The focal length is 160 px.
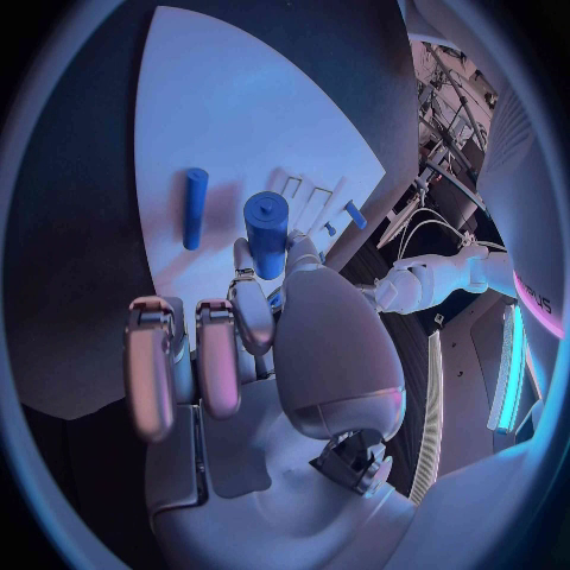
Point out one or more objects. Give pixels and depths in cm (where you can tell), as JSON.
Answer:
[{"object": "slim blue peg", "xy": [195, 208], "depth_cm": 9.2}, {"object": "short blue cylinder", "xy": [266, 232]}]

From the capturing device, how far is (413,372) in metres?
1.36

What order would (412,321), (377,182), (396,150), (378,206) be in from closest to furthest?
(396,150)
(377,182)
(378,206)
(412,321)

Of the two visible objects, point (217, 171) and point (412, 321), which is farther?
point (412, 321)

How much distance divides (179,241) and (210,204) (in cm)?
3.6

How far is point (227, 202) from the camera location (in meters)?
0.12

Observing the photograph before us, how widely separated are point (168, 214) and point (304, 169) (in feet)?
0.42

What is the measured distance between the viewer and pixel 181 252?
0.12 meters

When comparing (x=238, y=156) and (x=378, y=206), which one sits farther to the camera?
(x=378, y=206)

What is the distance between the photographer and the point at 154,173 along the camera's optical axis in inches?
2.71

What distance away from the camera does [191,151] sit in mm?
75

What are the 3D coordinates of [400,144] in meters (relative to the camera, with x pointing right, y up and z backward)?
(0.238, 0.223, -0.216)

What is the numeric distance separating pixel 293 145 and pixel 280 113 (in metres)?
0.03

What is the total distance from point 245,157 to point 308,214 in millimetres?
100

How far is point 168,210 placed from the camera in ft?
0.30

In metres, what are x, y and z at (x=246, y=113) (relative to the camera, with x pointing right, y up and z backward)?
(-0.022, 0.087, -0.078)

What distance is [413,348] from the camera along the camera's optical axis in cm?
156.3

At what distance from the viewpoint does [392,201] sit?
1.606ft
